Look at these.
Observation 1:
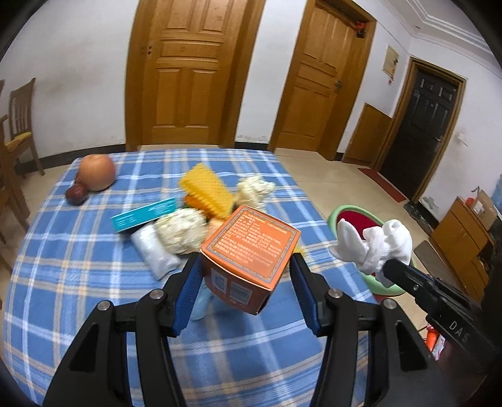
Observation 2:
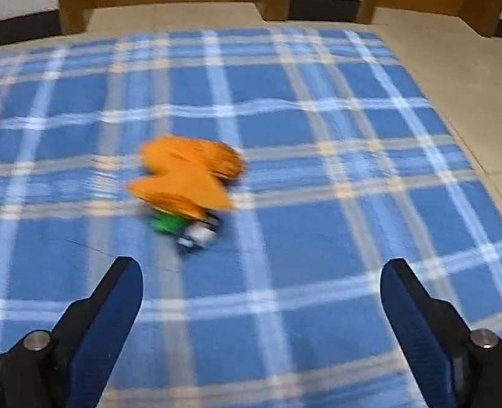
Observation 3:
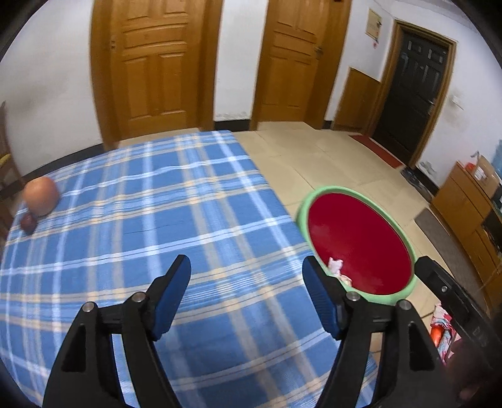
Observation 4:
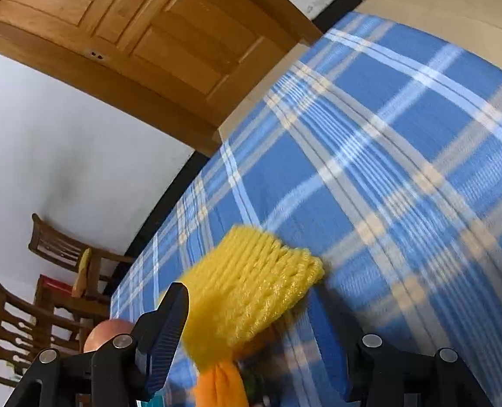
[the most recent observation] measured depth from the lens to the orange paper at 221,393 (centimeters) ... 11
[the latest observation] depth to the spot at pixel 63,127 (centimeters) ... 117
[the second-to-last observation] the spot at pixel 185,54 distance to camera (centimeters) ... 116
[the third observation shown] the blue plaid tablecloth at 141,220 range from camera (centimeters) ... 23
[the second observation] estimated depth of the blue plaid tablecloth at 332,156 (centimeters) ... 26
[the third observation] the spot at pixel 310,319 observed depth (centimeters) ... 16
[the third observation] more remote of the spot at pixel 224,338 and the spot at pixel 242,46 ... spot at pixel 242,46
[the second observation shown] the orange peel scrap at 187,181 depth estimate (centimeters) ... 20
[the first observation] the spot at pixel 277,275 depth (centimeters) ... 9
